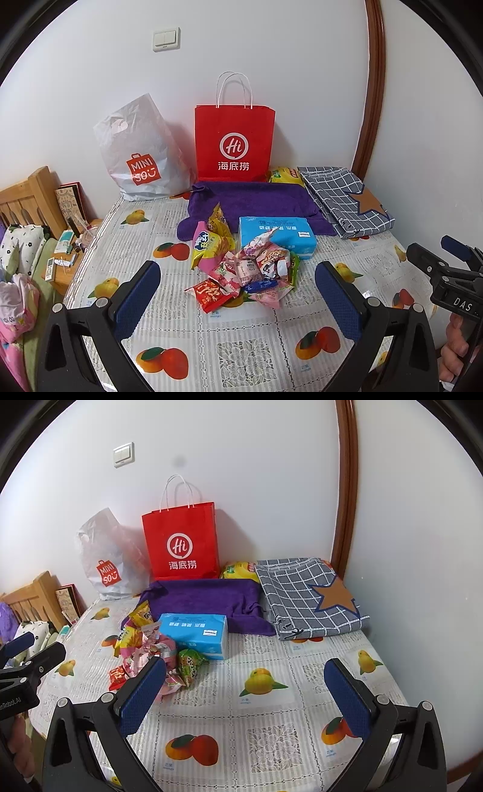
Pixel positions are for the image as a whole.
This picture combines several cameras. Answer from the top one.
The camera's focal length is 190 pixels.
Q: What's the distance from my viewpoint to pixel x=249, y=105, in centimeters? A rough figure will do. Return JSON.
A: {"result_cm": 56}
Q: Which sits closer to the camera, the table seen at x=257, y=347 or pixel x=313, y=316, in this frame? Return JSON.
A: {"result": "table seen at x=257, y=347"}
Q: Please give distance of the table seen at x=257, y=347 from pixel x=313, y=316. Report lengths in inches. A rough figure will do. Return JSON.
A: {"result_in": 4}
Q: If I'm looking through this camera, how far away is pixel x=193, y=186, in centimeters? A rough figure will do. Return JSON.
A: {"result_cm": 56}
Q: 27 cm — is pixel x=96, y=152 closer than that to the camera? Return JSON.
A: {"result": false}
